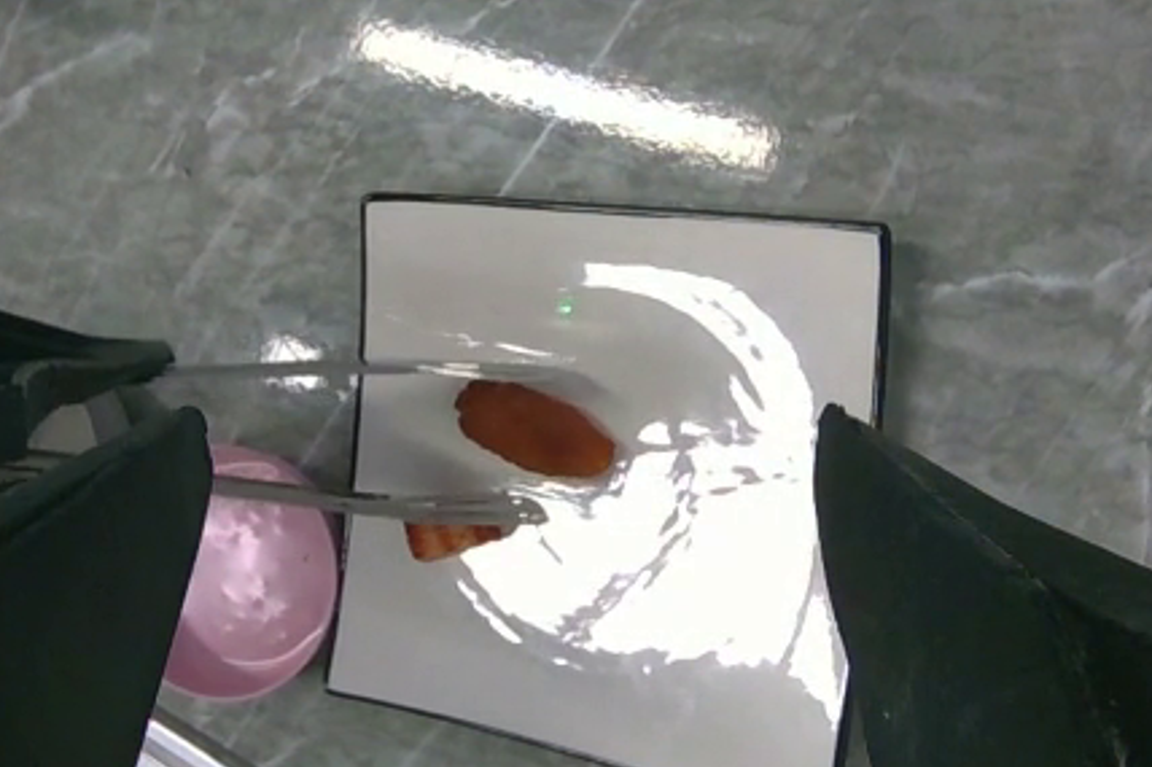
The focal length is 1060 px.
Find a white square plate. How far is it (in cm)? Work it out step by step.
Pixel: (650, 633)
Edges: (588, 753), (629, 214)
Size in pixels = √((629 - 588)² + (753 - 214)²) = 541 px
Real size ≈ 21.1 cm
Depth = focal length · real size / size in pixels = 1060 · 21.1 / 541 = 41.3 cm
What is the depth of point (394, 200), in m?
0.437
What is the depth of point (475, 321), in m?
0.435
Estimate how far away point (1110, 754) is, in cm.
7.0
